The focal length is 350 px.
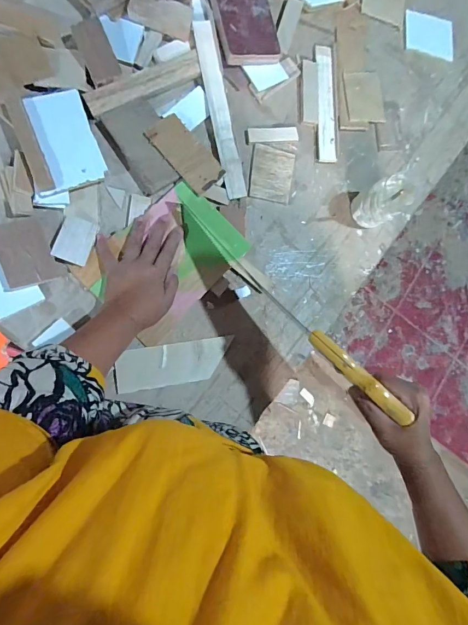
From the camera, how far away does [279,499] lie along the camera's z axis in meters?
0.266

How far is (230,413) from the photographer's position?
54.3 centimetres

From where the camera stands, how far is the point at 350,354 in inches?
47.93

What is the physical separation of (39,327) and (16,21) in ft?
1.413

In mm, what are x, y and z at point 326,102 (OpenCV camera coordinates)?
(156, -354, 587)

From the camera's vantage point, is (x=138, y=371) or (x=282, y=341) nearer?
(x=138, y=371)

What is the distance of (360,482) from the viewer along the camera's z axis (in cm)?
130.4

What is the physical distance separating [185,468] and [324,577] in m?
0.102

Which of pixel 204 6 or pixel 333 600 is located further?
pixel 204 6

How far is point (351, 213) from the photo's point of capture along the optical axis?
600 millimetres

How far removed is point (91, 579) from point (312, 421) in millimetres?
1225

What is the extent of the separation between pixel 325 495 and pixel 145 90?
1.850 ft

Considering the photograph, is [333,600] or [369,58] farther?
[369,58]

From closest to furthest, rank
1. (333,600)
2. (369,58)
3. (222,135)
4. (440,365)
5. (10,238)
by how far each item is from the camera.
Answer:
(333,600) < (10,238) < (222,135) < (369,58) < (440,365)

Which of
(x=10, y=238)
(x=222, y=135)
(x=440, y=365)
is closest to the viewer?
(x=10, y=238)

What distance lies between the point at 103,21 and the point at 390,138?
1.626 ft

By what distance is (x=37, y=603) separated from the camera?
14.2 centimetres

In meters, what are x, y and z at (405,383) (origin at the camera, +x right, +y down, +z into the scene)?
(0.193, 0.080, 0.395)

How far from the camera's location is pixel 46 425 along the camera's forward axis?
0.980 feet

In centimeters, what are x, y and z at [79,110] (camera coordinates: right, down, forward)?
(-21.9, -28.7, 49.3)

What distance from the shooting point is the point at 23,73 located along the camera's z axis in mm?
477

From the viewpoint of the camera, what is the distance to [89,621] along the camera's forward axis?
0.142 metres

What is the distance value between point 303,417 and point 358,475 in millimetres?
305
